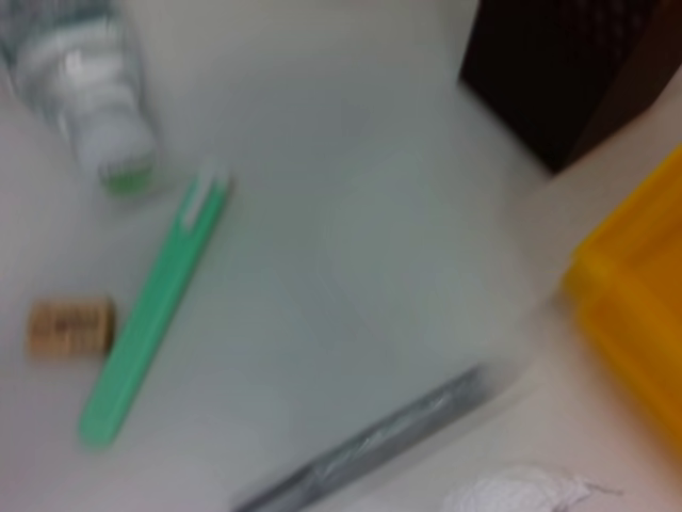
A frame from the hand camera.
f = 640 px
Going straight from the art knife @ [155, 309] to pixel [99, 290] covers 3.0 cm.
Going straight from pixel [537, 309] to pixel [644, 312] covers 7.2 cm.
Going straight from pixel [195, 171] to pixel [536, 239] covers 16.6 cm.
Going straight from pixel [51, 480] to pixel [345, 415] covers 11.8 cm.
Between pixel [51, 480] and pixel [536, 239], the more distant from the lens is pixel [536, 239].
